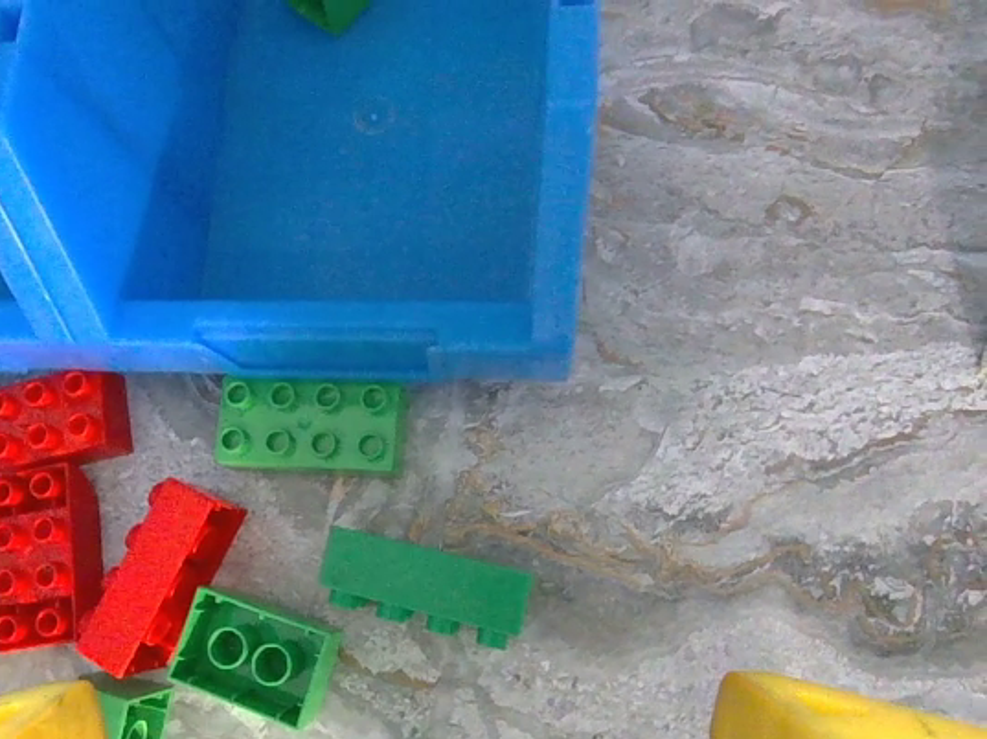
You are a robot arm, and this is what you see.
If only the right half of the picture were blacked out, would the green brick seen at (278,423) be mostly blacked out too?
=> no
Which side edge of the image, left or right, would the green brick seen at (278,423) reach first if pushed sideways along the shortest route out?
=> left
